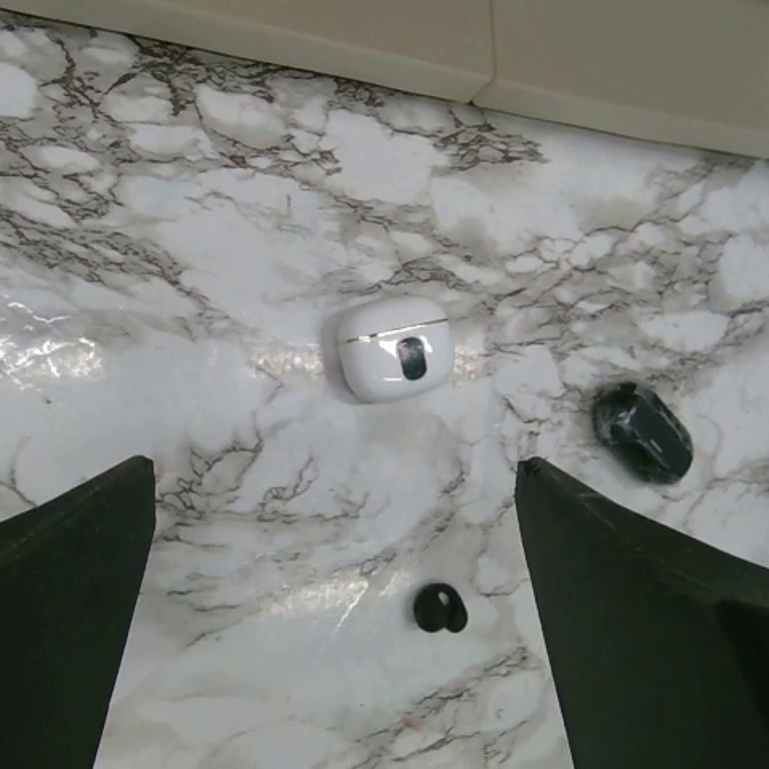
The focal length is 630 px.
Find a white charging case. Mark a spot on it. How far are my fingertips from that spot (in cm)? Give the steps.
Where the fingertips would meet: pixel (336, 471), depth ≈ 14.9 cm
White charging case: pixel (396, 348), depth ≈ 27.2 cm
Forward = object depth - fingertip depth = 27.2 - 14.9 = 12.3 cm
Right of the fingertips ≈ 2.1 cm
Down from the fingertips ≈ -3.8 cm
Straight-line distance = √(forward² + right² + down²) = √(12.3² + 2.1² + (-3.8)²) = 13.0 cm
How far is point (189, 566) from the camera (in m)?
0.26
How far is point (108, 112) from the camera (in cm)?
25.1
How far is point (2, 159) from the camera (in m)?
0.23
